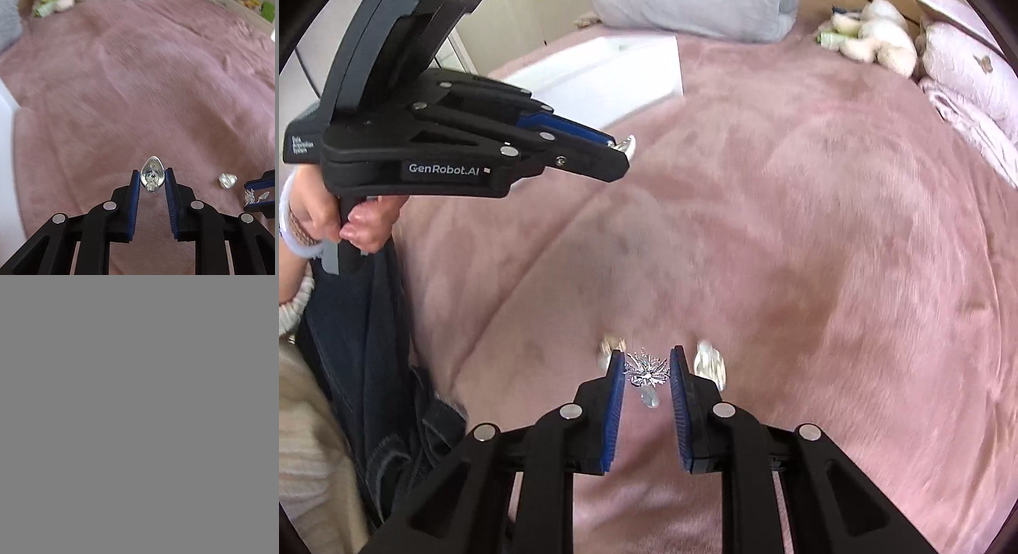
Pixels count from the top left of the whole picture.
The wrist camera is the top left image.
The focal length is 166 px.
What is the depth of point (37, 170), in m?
0.196
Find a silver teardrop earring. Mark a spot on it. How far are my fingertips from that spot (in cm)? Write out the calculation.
Where the fingertips would meet: at (149, 176), depth ≈ 13.1 cm
Silver teardrop earring: at (153, 176), depth ≈ 12.3 cm
Forward = object depth - fingertip depth = 12.3 - 13.1 = -0.8 cm
Right of the fingertips ≈ 0.3 cm
Down from the fingertips ≈ -0.2 cm
Straight-line distance = √(forward² + right² + down²) = √((-0.8)² + 0.3² + (-0.2)²) = 0.9 cm
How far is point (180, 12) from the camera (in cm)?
56.6
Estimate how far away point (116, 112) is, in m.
0.236
